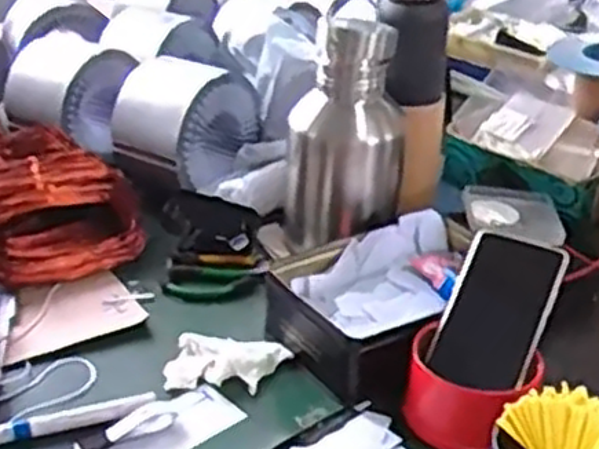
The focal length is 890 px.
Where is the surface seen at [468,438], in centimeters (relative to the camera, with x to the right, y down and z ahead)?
(13.4, 17.0, 70.5)

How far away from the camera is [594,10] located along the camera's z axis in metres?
1.63

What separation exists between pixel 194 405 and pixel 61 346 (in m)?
0.16

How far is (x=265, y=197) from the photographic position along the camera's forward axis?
0.98 meters

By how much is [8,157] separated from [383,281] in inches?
18.09

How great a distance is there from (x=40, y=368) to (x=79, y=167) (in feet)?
1.00

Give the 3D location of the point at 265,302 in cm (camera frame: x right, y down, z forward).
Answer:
(-3.3, 7.4, 84.3)

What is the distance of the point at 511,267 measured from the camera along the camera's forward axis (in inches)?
29.78

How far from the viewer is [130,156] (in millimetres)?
1073

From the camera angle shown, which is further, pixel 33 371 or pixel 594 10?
pixel 594 10

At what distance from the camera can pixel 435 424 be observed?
28.26 inches

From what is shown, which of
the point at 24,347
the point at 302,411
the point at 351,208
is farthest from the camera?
the point at 351,208

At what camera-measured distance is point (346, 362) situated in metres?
0.74

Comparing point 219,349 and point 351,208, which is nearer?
point 219,349

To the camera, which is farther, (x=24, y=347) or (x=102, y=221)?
(x=102, y=221)

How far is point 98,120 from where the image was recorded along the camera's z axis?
1.08 m

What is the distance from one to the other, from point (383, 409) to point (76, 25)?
84.9cm

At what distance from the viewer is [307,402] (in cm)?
74.4

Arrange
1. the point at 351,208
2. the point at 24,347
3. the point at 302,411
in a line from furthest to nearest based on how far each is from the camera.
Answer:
the point at 351,208
the point at 24,347
the point at 302,411

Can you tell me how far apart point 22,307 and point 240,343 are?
23.4cm

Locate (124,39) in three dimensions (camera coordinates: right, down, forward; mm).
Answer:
(-246, -259, 1248)

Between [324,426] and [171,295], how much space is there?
0.25 meters

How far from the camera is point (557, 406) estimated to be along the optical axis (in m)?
0.64
